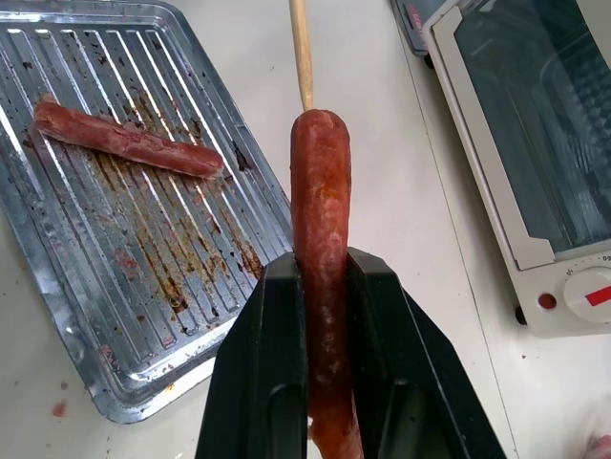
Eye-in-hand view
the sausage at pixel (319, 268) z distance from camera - 0.08 meters
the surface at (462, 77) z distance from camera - 0.35 meters
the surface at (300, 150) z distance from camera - 0.09 meters
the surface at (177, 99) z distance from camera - 0.23 meters
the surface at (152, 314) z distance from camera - 0.19 meters
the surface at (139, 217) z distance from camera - 0.20 meters
